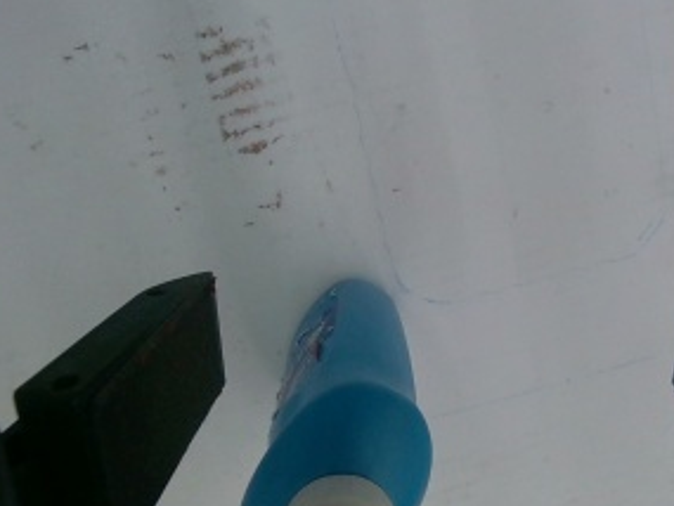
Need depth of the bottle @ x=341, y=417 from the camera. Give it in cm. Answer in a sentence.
The range from the camera to the bottle @ x=341, y=417 is 15.6cm.
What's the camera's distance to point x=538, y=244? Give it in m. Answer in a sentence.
The distance from the camera to point x=538, y=244 is 0.309m.
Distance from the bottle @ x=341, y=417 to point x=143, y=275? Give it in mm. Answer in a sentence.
The distance separating point x=143, y=275 and the bottle @ x=341, y=417 is roughly 202mm.
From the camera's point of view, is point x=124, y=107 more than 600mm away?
Nope
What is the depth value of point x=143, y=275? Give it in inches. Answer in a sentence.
In this image, the depth of point x=143, y=275 is roughly 12.5in.
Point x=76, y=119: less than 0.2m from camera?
Nope
